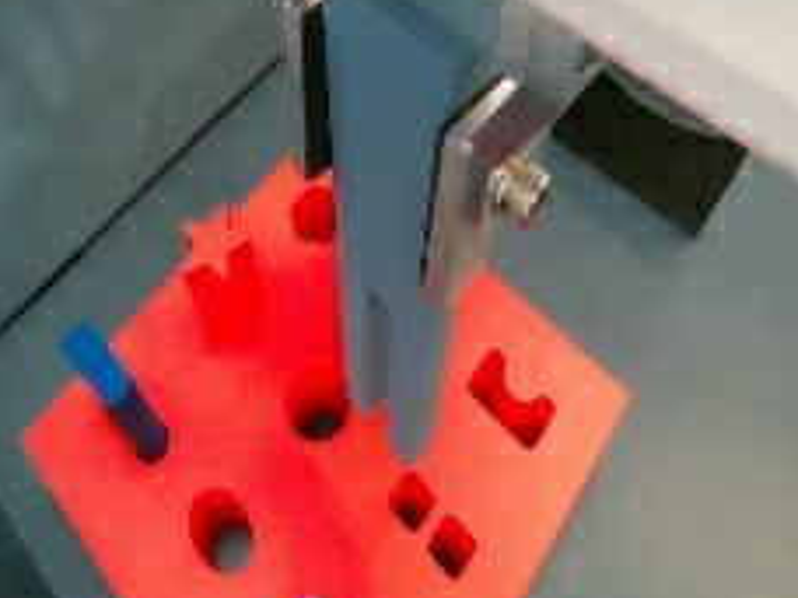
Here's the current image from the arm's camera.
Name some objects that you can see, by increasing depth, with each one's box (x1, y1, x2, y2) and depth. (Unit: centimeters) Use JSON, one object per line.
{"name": "blue cylinder peg", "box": [63, 322, 168, 462], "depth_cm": 24.7}
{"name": "red star-shaped peg", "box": [182, 206, 262, 346], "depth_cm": 26.7}

